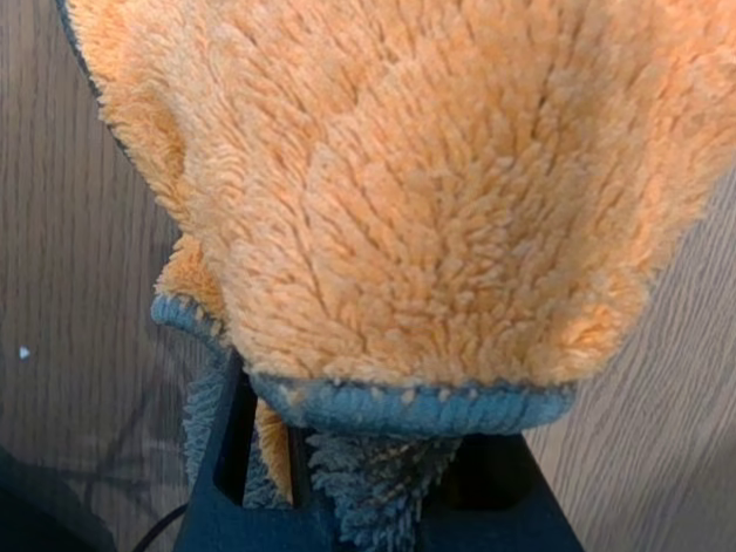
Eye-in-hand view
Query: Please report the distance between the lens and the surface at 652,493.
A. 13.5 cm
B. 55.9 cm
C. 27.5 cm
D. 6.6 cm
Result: B
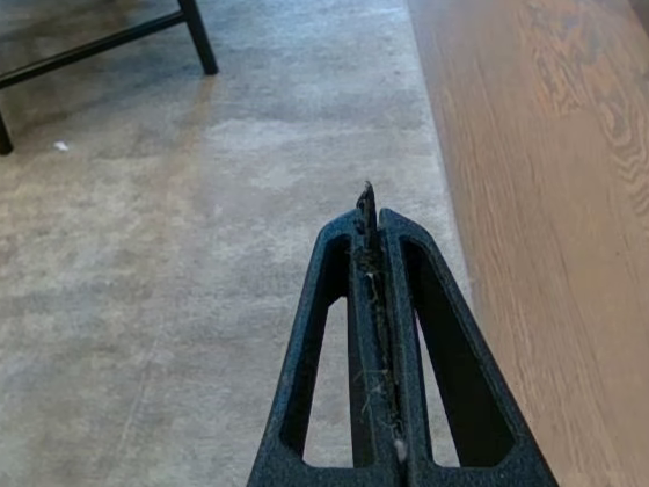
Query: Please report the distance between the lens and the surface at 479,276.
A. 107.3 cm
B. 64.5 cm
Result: A
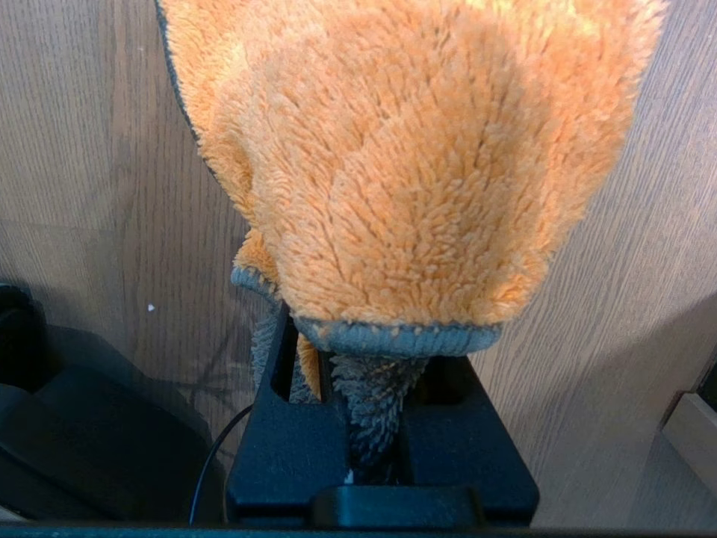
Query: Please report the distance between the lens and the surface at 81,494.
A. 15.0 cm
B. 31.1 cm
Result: B
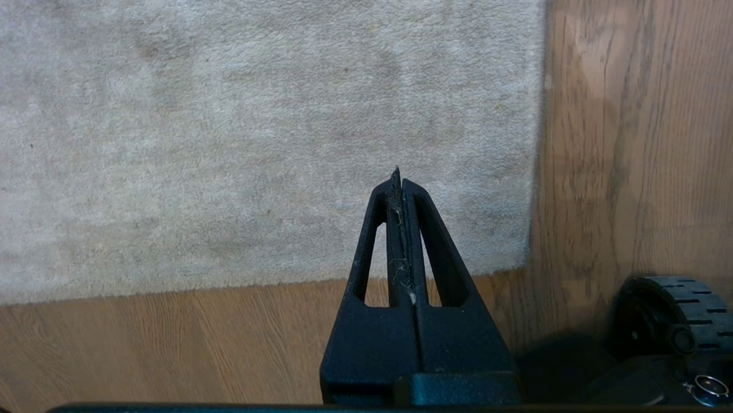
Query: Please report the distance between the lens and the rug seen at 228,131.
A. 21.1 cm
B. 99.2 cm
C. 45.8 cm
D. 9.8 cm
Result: C
